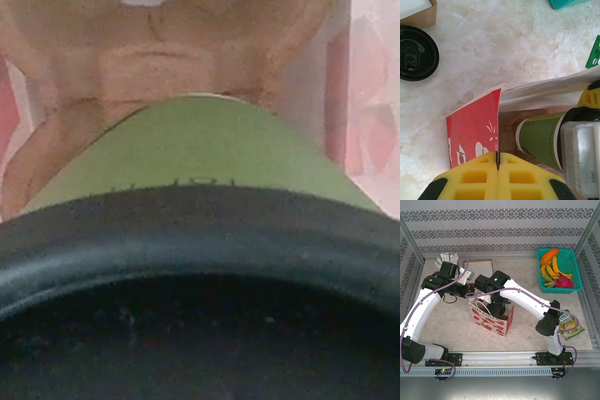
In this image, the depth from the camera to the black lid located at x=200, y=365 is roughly 0.051 metres.
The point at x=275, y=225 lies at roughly 0.053 metres from the camera.
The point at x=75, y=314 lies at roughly 0.057 metres from the camera.
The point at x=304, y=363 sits 0.052 metres from the camera.
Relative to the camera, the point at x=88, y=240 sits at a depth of 0.053 metres.
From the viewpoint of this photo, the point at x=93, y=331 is 0.056 metres away.
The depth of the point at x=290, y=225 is 0.053 metres.
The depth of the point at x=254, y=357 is 0.052 metres.
